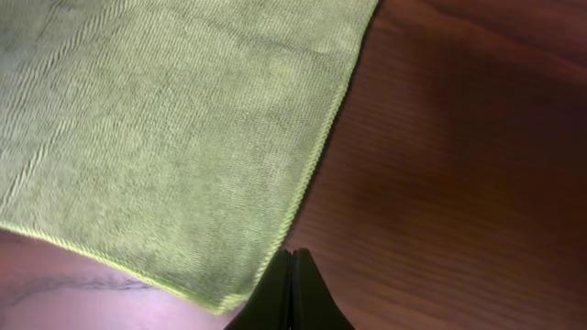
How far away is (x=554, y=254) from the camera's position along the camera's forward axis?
6.32 inches

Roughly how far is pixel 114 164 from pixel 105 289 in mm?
67

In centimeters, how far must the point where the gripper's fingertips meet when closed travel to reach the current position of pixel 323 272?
7.2

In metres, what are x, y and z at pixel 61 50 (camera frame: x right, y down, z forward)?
(-0.130, -0.064, 0.167)

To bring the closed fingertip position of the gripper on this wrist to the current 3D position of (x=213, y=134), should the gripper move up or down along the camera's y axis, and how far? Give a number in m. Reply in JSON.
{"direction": "up", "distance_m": 0.051}

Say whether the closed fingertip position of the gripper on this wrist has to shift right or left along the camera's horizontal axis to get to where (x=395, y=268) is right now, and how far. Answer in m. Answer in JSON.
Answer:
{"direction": "right", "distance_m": 0.057}

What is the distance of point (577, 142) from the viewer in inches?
6.51

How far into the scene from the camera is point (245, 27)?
0.168 metres

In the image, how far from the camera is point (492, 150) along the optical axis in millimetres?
165

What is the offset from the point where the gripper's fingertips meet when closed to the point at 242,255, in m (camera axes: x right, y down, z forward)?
(-0.026, 0.014, 0.064)

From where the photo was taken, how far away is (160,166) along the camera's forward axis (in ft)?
0.534

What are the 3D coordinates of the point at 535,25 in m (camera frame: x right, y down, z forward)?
(0.141, -0.080, 0.171)

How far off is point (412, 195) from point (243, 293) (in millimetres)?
105

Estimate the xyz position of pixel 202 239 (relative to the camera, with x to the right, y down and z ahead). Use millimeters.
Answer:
(-48, 41, 160)

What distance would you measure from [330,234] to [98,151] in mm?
135

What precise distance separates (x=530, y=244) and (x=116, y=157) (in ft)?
0.762

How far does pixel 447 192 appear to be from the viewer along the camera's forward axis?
16.3 cm

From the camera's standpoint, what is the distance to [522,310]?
0.158 meters

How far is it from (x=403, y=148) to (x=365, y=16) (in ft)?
0.256

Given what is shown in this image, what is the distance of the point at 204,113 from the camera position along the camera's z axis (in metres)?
0.166

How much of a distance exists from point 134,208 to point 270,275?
0.118 meters

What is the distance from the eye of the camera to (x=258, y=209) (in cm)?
16.1
